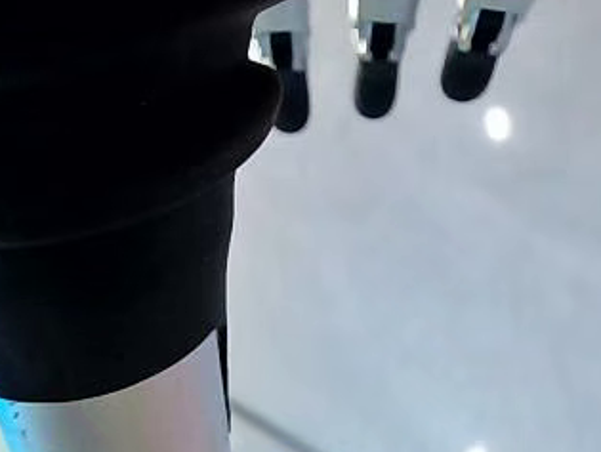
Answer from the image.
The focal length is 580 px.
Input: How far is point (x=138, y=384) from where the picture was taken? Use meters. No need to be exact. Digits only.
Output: 0.08
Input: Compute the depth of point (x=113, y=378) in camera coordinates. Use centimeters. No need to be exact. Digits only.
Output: 8
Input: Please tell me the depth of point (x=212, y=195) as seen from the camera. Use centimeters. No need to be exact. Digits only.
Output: 7
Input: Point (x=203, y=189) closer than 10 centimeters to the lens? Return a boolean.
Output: true
